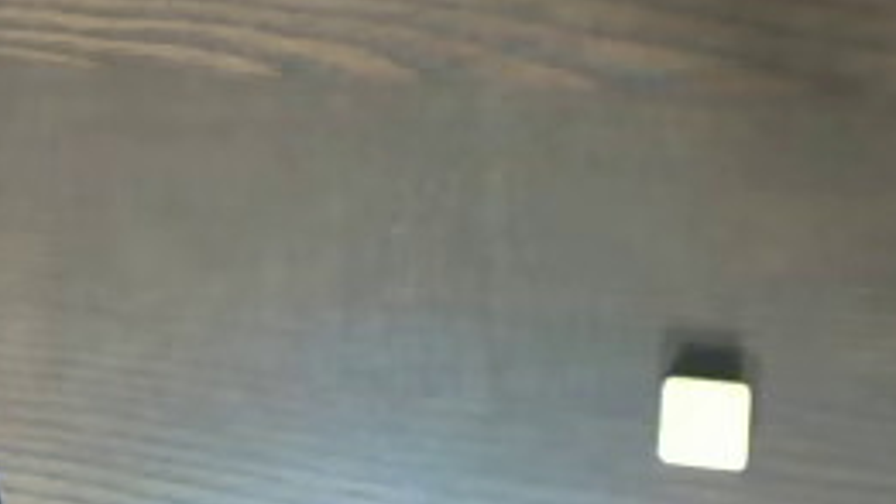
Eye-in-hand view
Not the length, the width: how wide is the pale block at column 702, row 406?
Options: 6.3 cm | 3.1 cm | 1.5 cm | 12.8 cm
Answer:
3.1 cm
